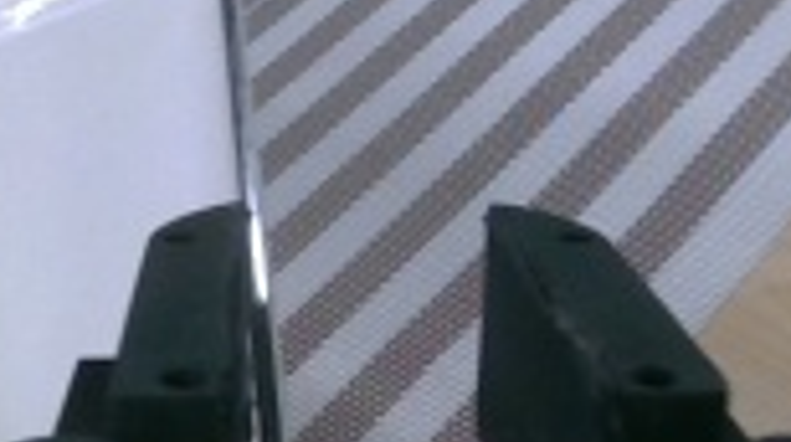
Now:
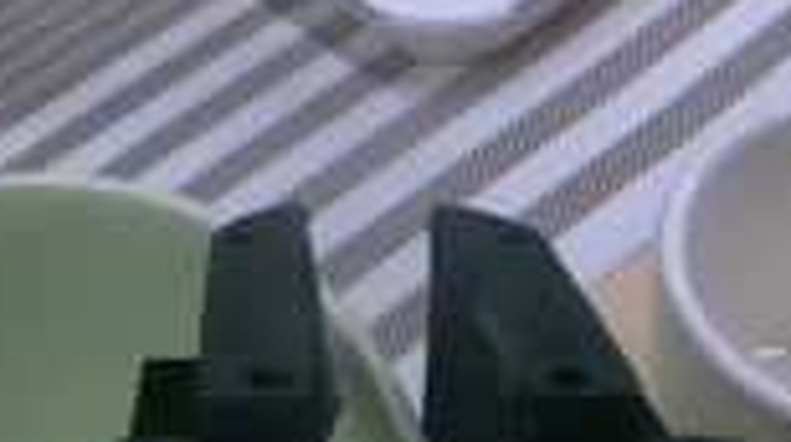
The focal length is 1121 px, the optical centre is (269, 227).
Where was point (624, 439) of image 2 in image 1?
on the gripper
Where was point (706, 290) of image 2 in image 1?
out of view
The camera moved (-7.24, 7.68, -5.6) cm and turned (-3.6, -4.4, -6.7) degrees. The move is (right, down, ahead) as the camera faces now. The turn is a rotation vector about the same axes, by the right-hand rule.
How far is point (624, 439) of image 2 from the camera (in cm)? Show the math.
In image 1: it moves with the camera, so can't triangulate
Estimated depth ~ 7.3 cm
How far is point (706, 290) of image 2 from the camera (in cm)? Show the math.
In image 1: out of view, so can't triangulate
Estimated depth ~ 18.0 cm
